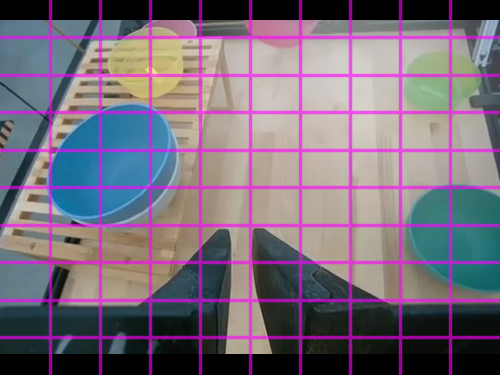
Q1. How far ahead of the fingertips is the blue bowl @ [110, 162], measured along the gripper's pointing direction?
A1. Around 27.6 cm forward.

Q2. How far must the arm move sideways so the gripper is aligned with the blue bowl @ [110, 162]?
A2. It's 14.7 cm to the left.

